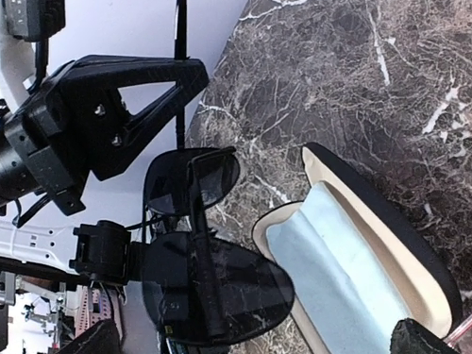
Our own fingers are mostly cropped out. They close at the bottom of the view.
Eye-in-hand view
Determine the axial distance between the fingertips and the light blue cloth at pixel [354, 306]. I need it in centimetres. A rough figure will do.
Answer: 8
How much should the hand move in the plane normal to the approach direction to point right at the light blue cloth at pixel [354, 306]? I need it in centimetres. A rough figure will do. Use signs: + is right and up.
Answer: 6, -7
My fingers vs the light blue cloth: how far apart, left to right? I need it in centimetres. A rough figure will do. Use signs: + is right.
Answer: 6
